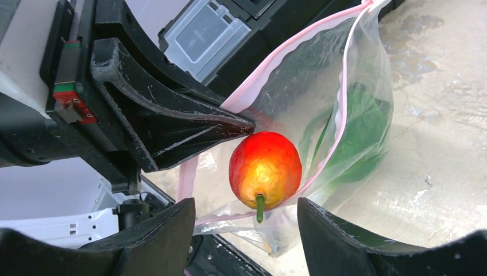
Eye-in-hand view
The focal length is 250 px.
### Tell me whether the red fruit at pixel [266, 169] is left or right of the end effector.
Right

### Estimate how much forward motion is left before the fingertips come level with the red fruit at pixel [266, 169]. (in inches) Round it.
1in

